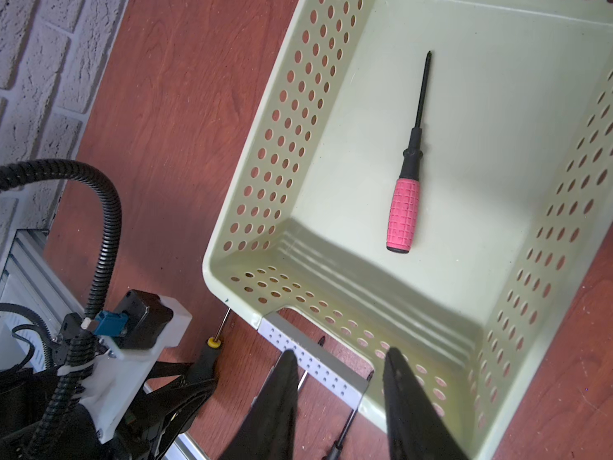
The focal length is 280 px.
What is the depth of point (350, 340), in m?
0.208
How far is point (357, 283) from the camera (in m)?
0.250
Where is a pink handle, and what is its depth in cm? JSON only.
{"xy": [407, 187], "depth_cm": 22.6}
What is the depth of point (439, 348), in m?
0.220
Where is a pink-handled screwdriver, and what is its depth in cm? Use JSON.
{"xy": [402, 226], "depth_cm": 22.5}
